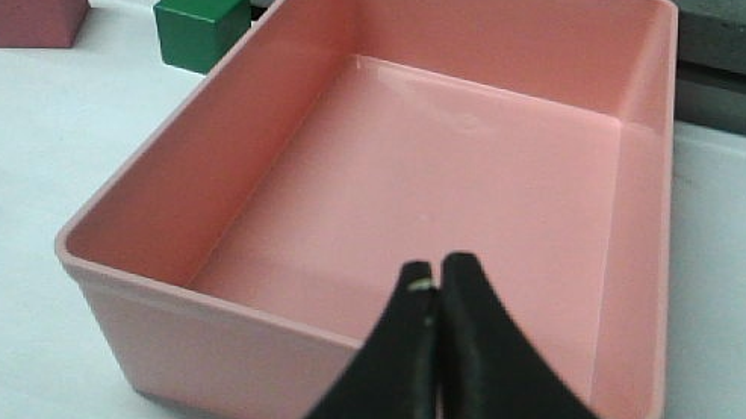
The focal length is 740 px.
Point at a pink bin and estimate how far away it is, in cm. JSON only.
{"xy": [425, 105], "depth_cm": 54.3}
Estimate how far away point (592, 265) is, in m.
0.44
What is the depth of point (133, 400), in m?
0.35
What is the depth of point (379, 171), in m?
0.48
